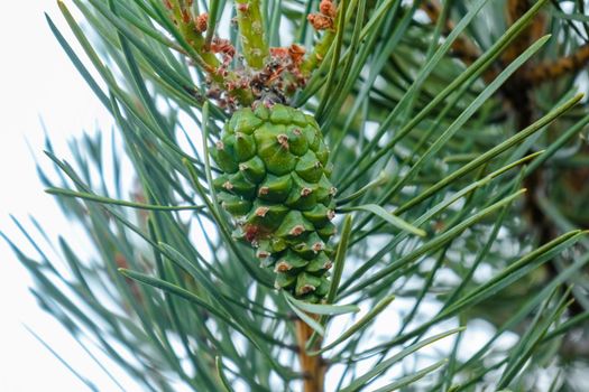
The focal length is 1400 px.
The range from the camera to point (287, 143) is 0.296 metres.
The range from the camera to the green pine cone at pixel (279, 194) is 0.298 metres.
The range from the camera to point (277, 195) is 0.298 metres.
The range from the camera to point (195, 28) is 0.298 metres.
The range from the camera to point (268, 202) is 0.301 metres.
